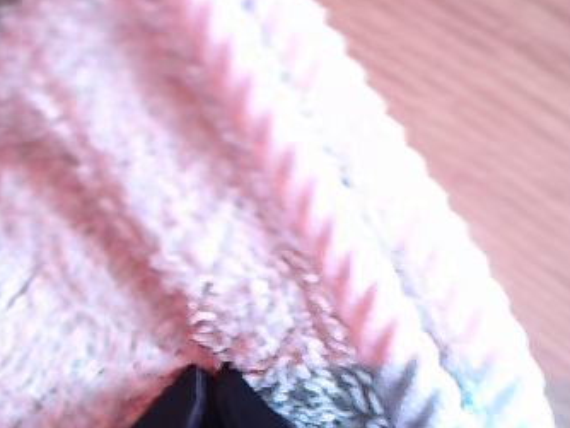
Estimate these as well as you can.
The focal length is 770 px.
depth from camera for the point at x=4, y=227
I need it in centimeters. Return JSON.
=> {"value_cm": 13.1}
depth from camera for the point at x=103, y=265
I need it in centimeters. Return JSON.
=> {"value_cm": 12.8}
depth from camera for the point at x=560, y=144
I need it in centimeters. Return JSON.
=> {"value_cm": 16.1}
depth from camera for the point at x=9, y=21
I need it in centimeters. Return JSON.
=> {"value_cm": 12.9}
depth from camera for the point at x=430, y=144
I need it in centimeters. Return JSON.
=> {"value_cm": 15.9}
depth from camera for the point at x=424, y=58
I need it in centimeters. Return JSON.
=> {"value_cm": 16.5}
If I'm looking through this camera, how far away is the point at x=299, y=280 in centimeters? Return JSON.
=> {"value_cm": 11.8}
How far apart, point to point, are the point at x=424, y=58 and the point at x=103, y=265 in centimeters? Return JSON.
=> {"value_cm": 8.1}
